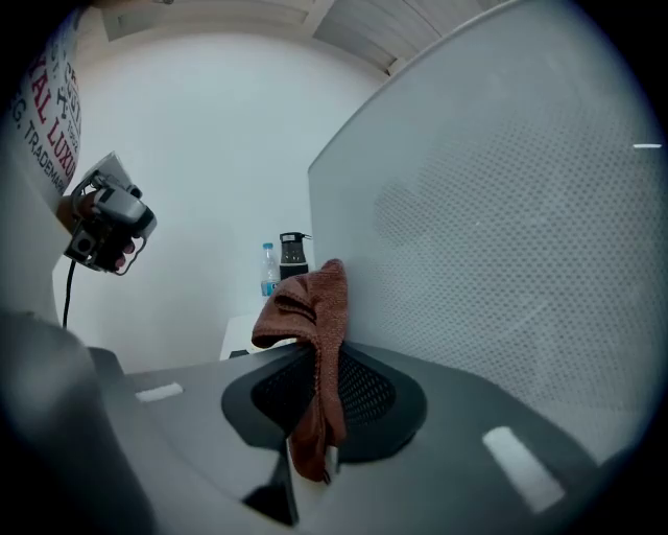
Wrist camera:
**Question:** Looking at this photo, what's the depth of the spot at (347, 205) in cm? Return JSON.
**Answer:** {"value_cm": 10.4}

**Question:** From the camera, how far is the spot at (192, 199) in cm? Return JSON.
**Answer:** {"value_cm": 39.0}

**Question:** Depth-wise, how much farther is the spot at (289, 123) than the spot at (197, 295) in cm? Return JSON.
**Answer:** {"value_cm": 13.6}

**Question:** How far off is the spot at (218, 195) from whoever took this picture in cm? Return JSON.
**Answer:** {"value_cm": 43.1}

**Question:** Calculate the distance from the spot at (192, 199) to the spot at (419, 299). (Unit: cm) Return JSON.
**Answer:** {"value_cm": 63.1}

